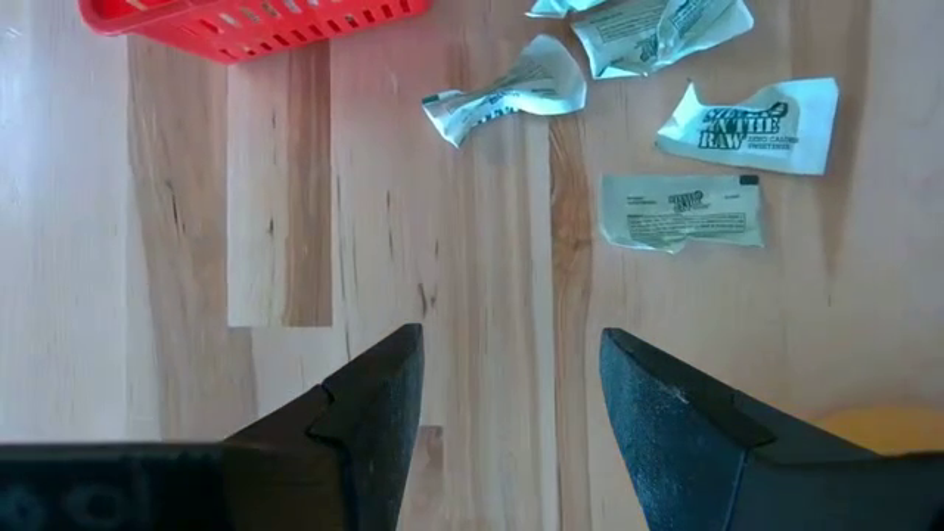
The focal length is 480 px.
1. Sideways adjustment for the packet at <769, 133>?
right by 10.1 centimeters
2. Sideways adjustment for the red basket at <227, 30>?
left by 9.4 centimeters
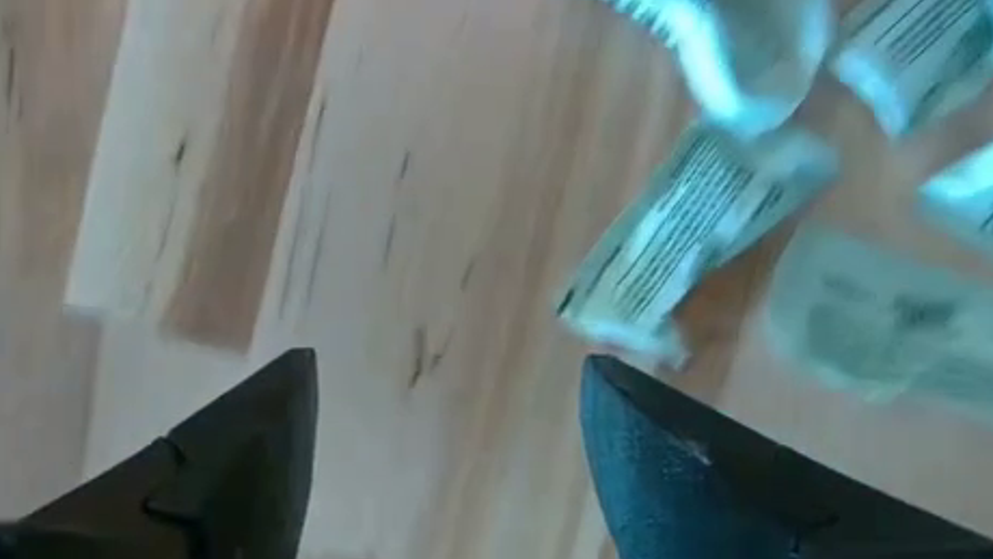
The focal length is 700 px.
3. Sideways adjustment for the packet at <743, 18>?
right by 6.2 centimeters
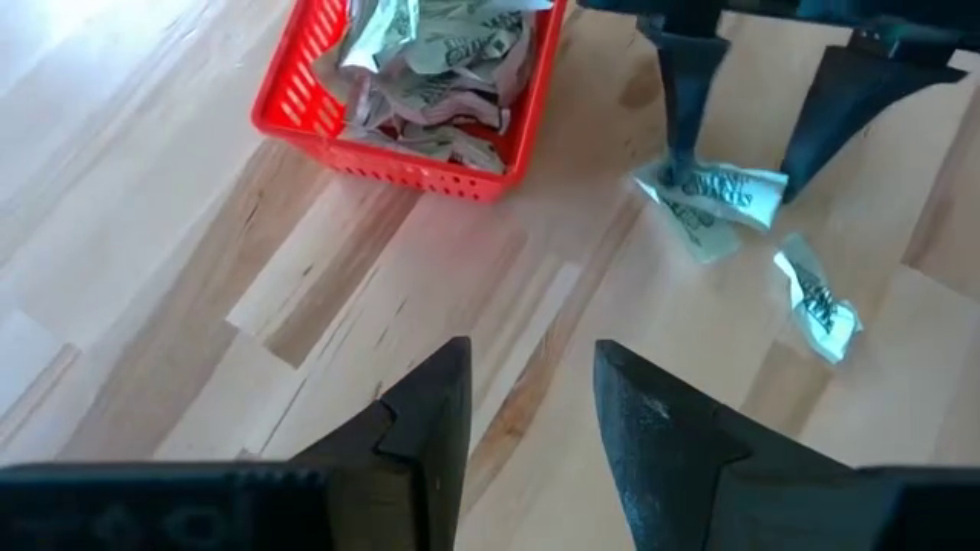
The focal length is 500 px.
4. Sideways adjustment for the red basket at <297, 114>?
left by 9.7 centimeters
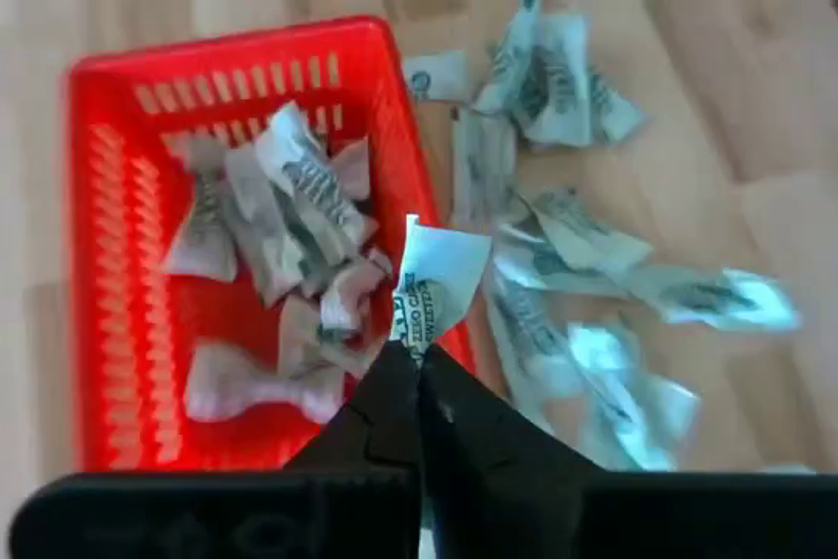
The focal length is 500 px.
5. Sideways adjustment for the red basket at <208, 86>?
left by 7.2 centimeters
